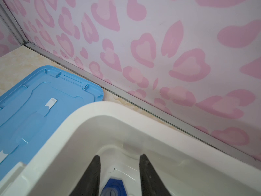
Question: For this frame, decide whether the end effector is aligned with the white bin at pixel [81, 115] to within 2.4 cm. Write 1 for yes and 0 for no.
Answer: 0

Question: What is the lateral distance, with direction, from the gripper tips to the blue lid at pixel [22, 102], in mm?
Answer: About 254 mm to the left.

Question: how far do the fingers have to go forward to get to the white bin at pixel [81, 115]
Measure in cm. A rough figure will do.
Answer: The white bin at pixel [81, 115] is 1 cm ahead.

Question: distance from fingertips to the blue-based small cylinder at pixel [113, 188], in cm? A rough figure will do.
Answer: 14 cm in a straight line.

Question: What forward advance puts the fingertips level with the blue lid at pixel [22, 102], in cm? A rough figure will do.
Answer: It's 20 cm.

